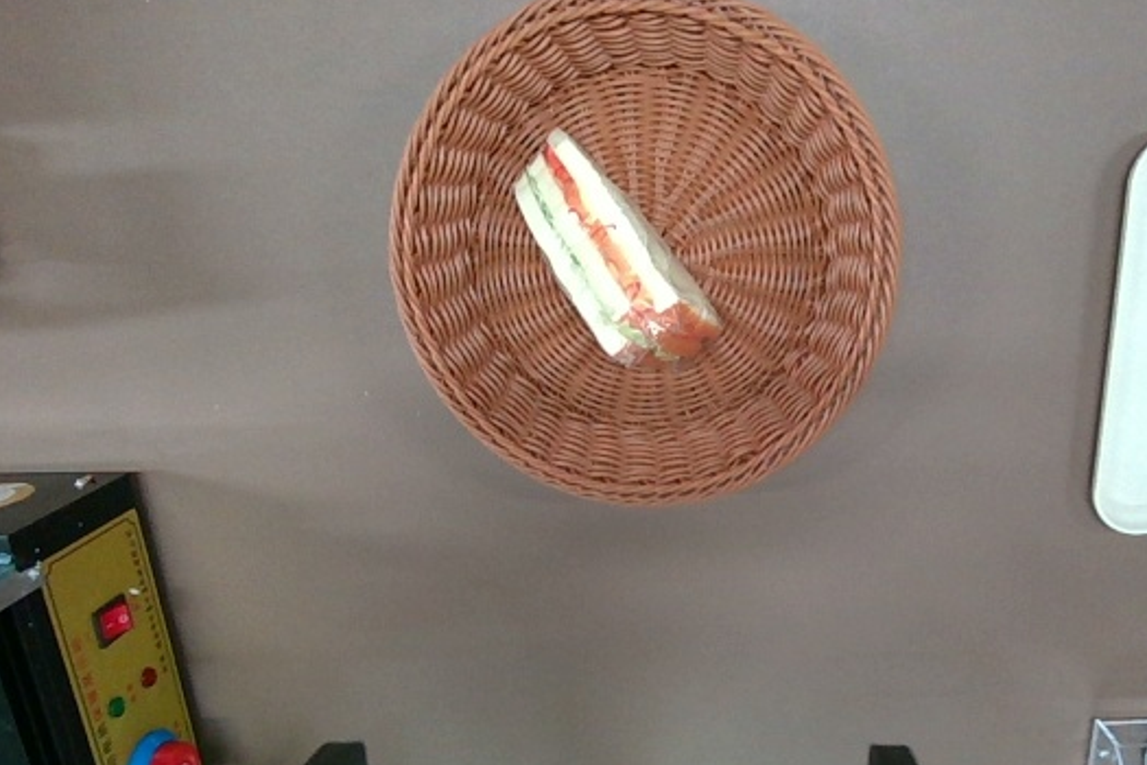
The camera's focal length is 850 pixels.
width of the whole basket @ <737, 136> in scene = 28.8 centimeters
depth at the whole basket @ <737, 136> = 49.8 centimeters
